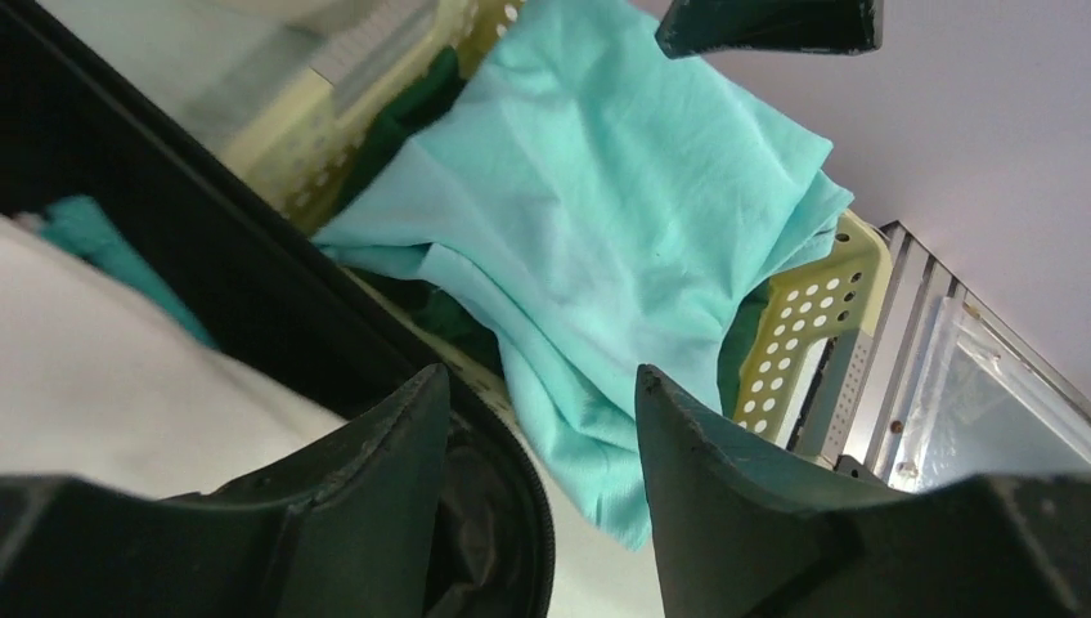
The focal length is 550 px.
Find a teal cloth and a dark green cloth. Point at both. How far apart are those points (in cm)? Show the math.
Teal cloth: pixel (605, 219), depth ~ 29.3 cm
Dark green cloth: pixel (413, 111), depth ~ 29.0 cm
Gap across the image ~ 11.6 cm
Depth gap = 29.3 - 29.0 = 0.3 cm
Straight-line distance = sqrt(gap across the image**2 + depth gap**2) = sqrt(11.6**2 + 0.3**2) = 11.6 cm
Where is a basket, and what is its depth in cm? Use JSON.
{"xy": [803, 348], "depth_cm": 32.8}
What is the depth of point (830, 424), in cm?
27.6
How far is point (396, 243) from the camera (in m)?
0.194
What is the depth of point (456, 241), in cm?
18.9
